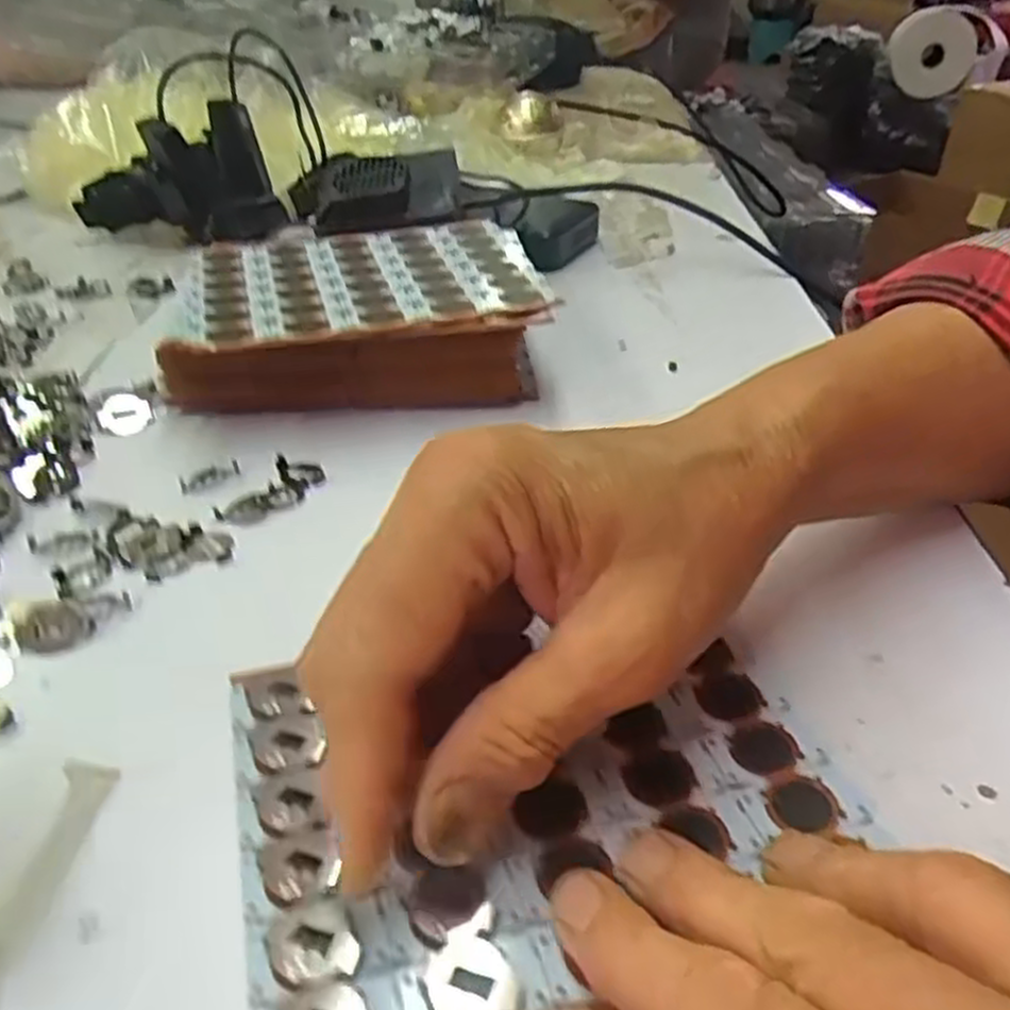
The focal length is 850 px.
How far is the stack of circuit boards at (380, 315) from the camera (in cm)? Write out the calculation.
Opposite edges: (183, 315), (557, 303)
Real span ≈ 17.2 cm
Span in pixels = √((557 − 183)² + (315 − 303)²) = 374 px
Depth = focal length × real span ÷ span in pixels = 850 × 17.2 ÷ 374 = 39.1 cm
